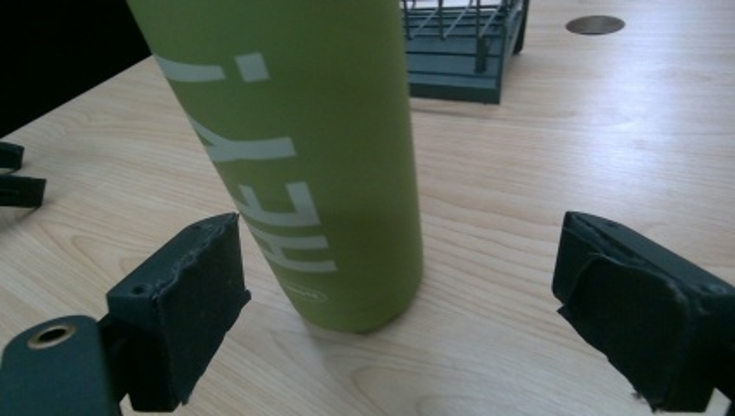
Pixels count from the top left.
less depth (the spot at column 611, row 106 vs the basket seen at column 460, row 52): the spot at column 611, row 106
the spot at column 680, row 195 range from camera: 199 mm
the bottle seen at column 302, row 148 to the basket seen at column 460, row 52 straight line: 255 mm
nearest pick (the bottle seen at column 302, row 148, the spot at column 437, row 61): the bottle seen at column 302, row 148
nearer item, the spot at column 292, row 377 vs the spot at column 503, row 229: the spot at column 292, row 377
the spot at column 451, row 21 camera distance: 369 mm
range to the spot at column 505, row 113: 281 mm
